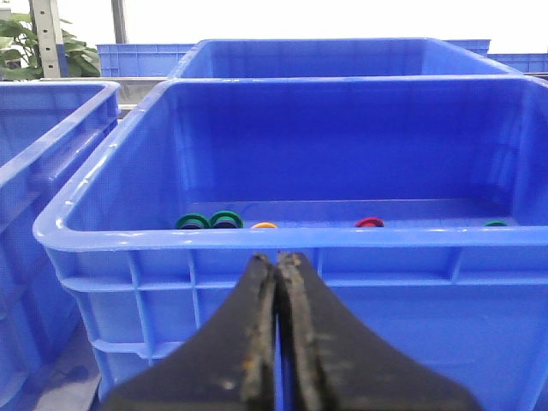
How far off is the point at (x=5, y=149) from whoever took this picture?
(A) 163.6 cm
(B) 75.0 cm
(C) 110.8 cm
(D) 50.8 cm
D
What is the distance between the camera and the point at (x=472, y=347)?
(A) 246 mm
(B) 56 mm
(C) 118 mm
A
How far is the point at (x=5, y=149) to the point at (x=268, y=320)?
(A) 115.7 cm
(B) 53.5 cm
B
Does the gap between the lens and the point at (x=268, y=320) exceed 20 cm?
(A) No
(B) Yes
A
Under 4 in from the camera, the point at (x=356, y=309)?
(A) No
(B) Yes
A
